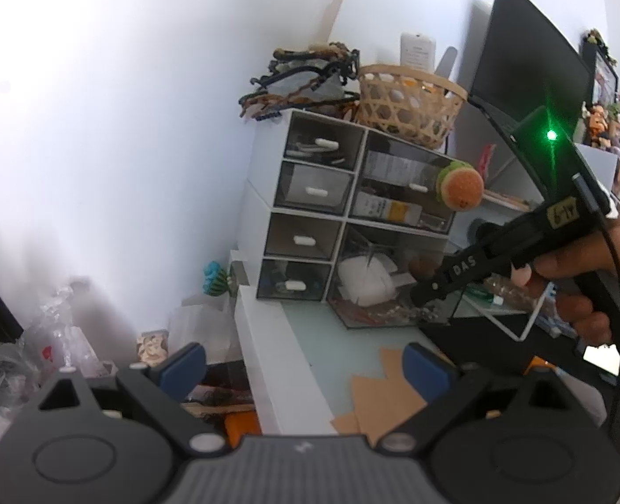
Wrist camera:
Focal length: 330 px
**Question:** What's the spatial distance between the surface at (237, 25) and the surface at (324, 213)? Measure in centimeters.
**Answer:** 28.5cm

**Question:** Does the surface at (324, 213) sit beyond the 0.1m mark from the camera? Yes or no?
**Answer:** yes

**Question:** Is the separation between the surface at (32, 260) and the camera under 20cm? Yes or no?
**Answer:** no

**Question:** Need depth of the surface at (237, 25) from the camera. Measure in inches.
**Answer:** 13.5in

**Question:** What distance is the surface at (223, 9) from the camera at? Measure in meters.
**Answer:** 0.329m

